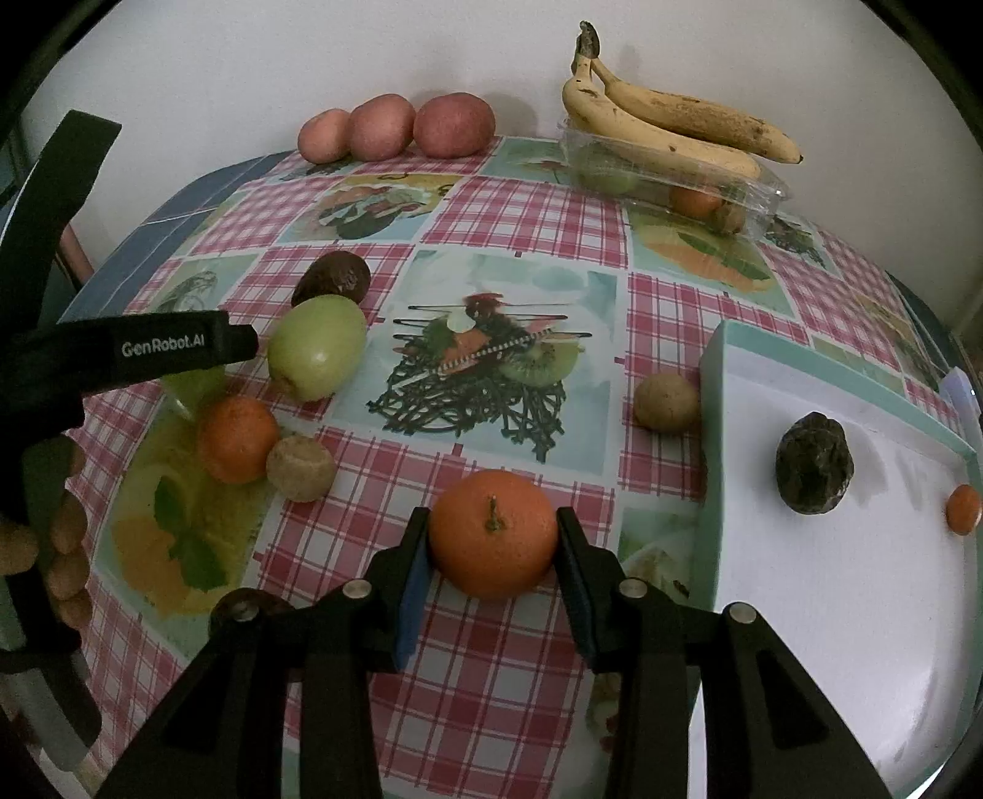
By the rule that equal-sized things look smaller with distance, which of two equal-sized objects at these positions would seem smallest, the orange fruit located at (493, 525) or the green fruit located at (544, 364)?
the green fruit
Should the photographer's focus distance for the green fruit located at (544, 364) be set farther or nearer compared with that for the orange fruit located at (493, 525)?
farther
